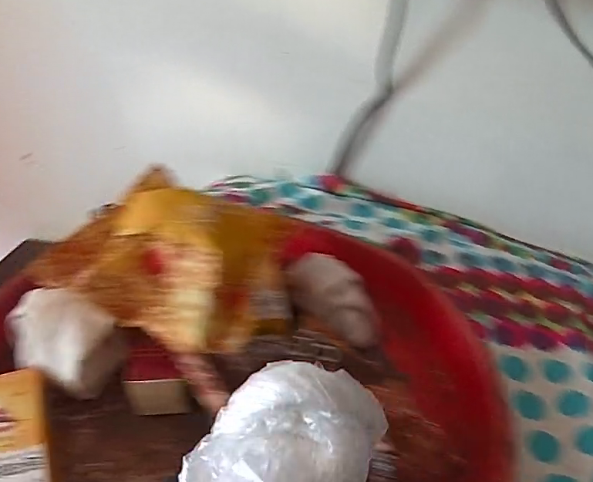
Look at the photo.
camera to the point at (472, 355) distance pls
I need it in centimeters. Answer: 26 cm
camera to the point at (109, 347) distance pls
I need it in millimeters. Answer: 251 mm
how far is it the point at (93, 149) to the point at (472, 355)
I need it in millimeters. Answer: 515 mm
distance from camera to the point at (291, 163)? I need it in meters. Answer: 0.51 m
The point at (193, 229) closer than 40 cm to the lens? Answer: yes
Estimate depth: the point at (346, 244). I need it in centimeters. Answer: 34 cm
